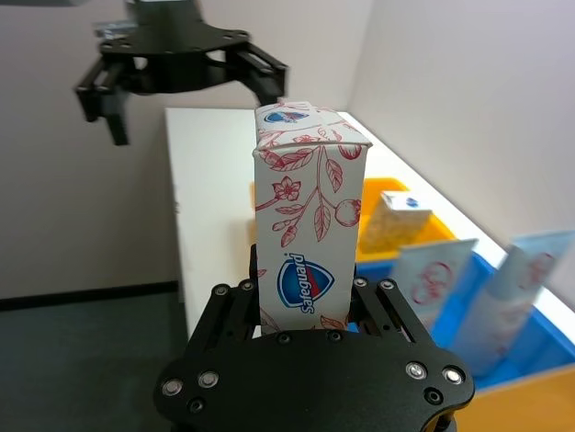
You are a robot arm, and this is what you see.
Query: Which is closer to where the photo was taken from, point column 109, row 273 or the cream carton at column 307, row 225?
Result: cream carton at column 307, row 225
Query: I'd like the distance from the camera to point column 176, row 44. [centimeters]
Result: 22
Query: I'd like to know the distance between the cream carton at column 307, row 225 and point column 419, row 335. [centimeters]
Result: 6
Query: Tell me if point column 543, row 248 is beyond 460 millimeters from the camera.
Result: nope
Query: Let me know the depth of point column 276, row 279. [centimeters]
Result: 14
